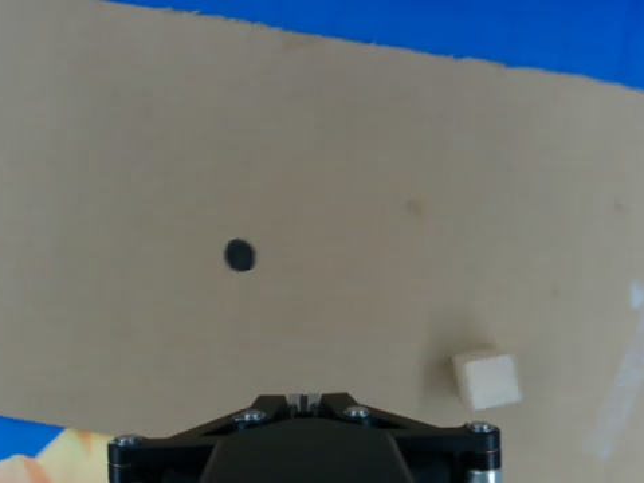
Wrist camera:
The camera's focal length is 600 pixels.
Checking: how far is pixel (109, 146) from pixel (57, 366) (cm)? No need to be exact. Answer: 15
How far is pixel (145, 373) from me, looking through this camera (cm)? No need to be exact. Answer: 40
From the viewpoint of this shot, is pixel (109, 146) under 20 cm away? (yes/no) Answer: no
From the camera, how far is pixel (126, 97) (cm)? No need to be exact. Answer: 40
Would you say pixel (82, 297) lies more than 30 cm from where the camera is? (yes/no) Answer: yes
If I'm looking through this camera, how far away is pixel (540, 381) (cm)? No need to be exact. Answer: 40
